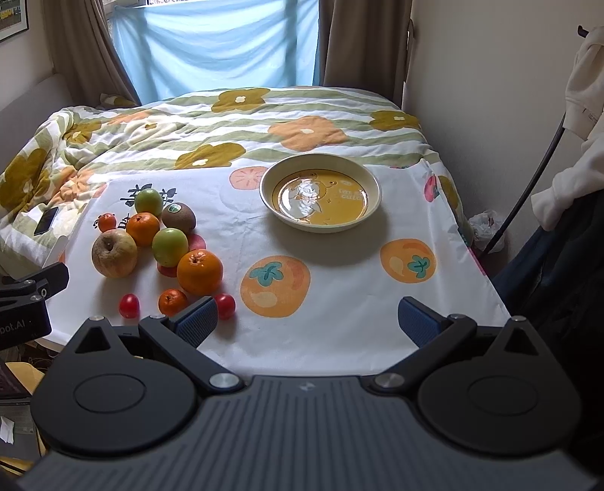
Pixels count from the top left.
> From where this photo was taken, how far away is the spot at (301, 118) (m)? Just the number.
1.100
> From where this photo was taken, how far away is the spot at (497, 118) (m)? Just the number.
0.757
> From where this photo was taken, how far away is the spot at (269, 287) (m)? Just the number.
0.360
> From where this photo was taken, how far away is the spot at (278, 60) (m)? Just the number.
1.487
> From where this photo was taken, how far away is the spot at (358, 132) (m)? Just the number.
1.035
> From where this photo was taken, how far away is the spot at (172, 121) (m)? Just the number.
1.110
